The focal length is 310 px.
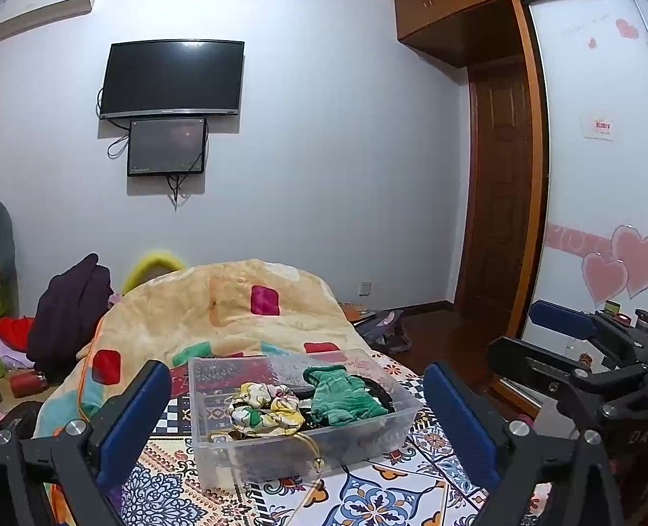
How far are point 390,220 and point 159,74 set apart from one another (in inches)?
65.05

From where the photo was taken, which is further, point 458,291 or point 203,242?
point 458,291

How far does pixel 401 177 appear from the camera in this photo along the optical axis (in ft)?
6.469

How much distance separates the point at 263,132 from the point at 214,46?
56.8cm

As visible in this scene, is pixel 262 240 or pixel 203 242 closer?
pixel 203 242

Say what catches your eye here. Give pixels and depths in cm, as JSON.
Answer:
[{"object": "patterned bedspread", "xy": [372, 512], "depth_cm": 23.1}, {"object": "floral scrunchie", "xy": [265, 409], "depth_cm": 27.4}]

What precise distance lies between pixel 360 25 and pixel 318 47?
16.61 inches

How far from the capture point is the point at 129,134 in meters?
1.167

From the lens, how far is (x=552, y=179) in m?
1.027

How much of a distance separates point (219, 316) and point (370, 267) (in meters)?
1.412

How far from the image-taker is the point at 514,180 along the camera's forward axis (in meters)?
1.759

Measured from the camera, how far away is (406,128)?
190.3cm

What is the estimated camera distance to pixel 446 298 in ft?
8.066

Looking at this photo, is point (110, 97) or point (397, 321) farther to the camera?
point (397, 321)

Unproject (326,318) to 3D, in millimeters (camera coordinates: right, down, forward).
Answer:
(8, 164, 890)

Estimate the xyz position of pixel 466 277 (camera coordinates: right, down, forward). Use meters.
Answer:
(1.138, 0.106, 2.255)

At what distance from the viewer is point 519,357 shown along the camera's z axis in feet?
0.367

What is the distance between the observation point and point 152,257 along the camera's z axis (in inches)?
55.54
